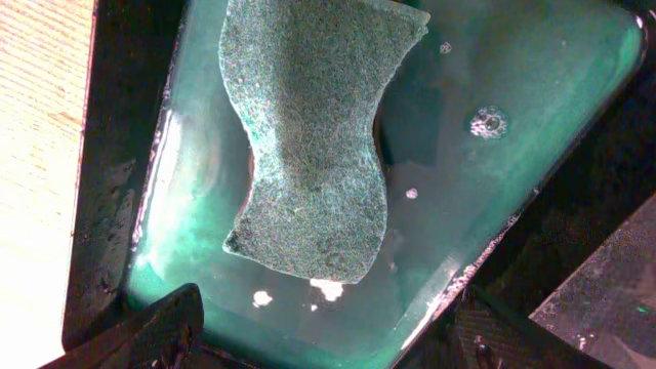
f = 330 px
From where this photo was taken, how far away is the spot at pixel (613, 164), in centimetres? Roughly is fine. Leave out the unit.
13
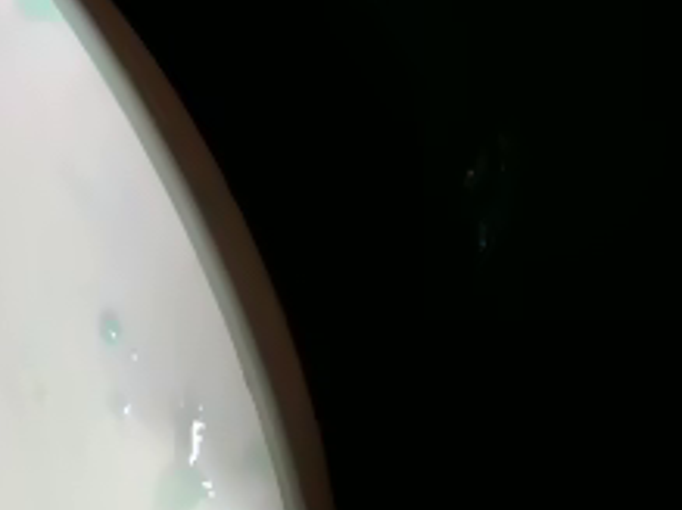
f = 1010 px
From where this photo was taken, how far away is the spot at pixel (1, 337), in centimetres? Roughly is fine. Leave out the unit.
10
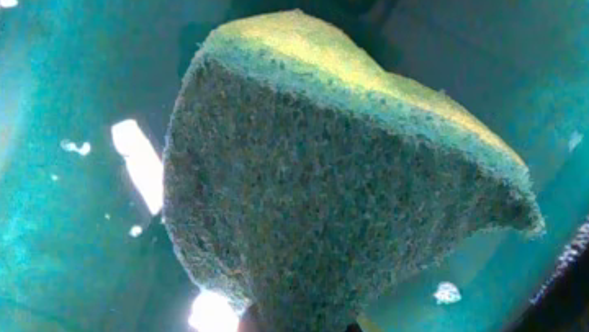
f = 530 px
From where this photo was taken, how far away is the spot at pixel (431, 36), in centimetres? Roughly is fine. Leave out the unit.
13
